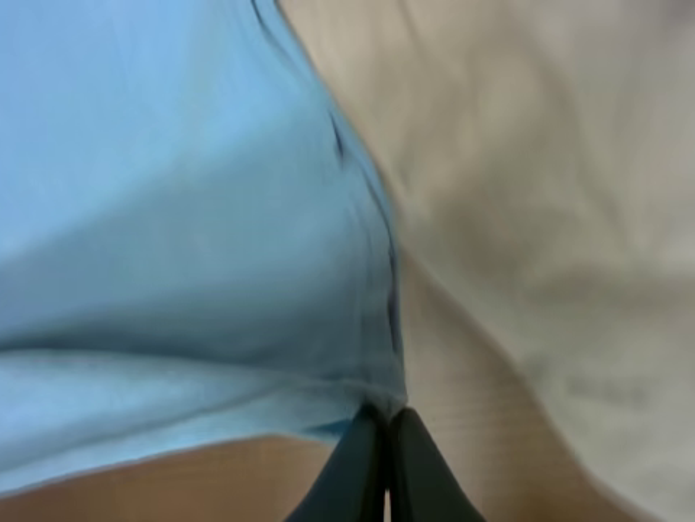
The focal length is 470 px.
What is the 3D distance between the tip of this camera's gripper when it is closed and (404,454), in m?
0.025

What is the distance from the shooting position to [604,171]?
18.2 cm

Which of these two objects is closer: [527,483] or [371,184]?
[371,184]

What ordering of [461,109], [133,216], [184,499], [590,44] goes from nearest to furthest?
[590,44] → [461,109] → [133,216] → [184,499]

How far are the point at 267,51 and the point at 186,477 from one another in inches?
10.30

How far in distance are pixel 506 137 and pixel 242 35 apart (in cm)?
12.5

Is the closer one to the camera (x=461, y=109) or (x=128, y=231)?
(x=461, y=109)

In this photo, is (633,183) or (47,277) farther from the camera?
(47,277)

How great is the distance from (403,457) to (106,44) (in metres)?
0.238

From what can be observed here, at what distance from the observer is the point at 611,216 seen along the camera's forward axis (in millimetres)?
182

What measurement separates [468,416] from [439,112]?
16.1cm

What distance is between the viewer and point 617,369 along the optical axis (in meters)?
0.183

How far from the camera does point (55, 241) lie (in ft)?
0.841

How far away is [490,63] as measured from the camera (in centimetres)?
19.5

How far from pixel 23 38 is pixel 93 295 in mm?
128

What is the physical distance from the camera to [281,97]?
216 millimetres

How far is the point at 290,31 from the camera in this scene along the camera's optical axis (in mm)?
208

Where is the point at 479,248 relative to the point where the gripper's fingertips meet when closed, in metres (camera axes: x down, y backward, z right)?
(-0.040, -0.103, 0.049)

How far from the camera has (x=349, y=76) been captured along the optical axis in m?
0.210

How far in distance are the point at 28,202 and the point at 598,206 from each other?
0.908 feet

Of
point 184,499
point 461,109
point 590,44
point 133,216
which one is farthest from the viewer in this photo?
point 184,499

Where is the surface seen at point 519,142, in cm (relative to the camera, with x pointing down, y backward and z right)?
(-5.0, -19.4, 7.3)

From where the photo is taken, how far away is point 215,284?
0.780 feet

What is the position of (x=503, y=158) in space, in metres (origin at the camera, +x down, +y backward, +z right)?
(-0.044, -0.197, 0.067)

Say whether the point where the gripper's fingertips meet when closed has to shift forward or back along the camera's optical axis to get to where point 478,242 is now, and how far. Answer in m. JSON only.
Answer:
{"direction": "forward", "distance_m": 0.104}

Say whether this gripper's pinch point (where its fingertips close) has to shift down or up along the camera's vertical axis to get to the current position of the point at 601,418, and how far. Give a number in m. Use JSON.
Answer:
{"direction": "down", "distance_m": 0.037}

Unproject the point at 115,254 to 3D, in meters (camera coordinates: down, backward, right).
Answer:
(-0.003, -0.250, -0.118)
